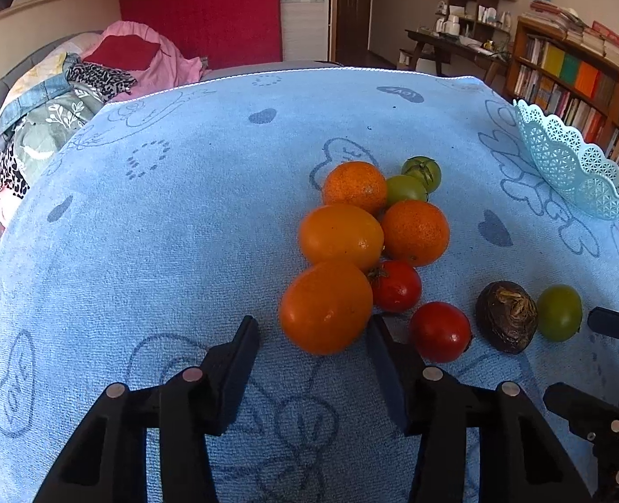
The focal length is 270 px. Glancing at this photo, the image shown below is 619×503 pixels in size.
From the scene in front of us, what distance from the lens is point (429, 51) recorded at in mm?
2003

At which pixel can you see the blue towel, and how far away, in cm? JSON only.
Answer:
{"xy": [182, 247], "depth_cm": 15.4}

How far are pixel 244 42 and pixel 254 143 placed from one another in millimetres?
2865

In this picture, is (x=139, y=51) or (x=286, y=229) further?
(x=139, y=51)

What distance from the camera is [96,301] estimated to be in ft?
0.412

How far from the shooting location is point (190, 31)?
1909mm

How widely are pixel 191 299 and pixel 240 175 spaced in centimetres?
10.8

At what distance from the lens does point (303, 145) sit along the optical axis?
229mm

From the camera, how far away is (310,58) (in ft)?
8.665

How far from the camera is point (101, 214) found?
172 mm

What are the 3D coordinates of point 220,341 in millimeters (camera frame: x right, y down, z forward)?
(-43, 43, 121)

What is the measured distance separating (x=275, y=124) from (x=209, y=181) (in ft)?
0.348

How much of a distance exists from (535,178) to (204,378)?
333 millimetres

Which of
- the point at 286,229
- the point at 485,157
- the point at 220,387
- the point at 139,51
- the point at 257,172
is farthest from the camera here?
the point at 139,51

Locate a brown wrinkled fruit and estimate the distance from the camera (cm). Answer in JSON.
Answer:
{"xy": [507, 317], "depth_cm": 10.6}

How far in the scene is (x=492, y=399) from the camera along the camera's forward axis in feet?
0.209

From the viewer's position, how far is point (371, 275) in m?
0.122

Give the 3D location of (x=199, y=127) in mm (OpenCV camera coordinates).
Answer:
(-117, -132, 254)

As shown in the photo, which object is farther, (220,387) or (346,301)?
(346,301)
